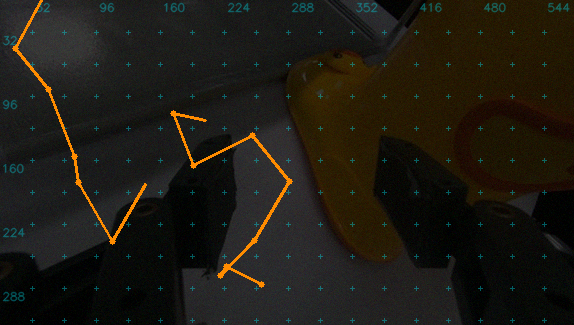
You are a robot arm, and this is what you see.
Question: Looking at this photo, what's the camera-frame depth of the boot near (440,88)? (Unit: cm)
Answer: Roughly 17.8 centimeters from the viewpoint.

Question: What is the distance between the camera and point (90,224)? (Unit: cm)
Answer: Looks like 16.4 centimeters.

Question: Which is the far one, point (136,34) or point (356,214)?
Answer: It would be point (136,34).

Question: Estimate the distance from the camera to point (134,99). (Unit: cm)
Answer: Depth: 21.9 centimeters.

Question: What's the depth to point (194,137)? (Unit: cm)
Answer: Depth: 22.3 centimeters.

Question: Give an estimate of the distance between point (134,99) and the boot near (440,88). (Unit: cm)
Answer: ~21.2 centimeters

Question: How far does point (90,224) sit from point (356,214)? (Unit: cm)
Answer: Roughly 17.1 centimeters in a straight line.

